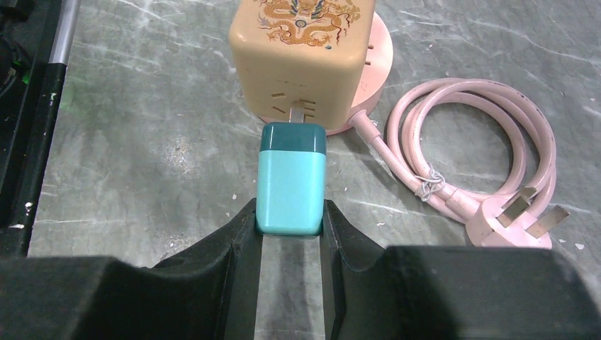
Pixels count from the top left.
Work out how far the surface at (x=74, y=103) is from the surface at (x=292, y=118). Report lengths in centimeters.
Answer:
16.4cm
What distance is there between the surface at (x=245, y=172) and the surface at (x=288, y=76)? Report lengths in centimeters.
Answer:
8.2cm
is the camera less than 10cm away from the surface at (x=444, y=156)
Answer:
No
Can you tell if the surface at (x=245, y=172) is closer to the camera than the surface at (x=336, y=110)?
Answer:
No
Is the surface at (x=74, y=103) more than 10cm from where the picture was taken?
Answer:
Yes
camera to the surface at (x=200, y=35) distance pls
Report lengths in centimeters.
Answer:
23.0cm
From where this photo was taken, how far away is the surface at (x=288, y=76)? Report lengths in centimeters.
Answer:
12.9cm
